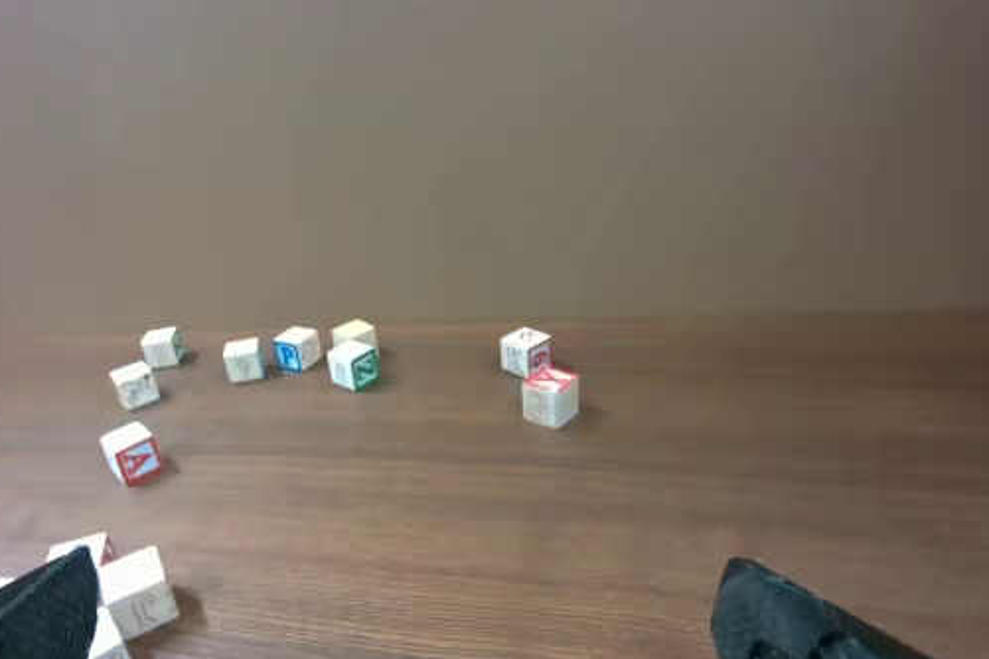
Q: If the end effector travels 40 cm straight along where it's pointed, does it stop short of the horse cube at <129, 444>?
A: no
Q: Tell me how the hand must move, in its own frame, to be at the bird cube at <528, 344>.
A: right 9.4 cm, then down 13.3 cm, then forward 39.5 cm
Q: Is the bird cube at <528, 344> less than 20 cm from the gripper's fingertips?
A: no
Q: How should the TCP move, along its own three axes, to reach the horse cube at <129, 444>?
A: left 19.7 cm, then down 17.4 cm, then forward 30.8 cm
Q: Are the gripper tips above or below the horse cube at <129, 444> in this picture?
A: below
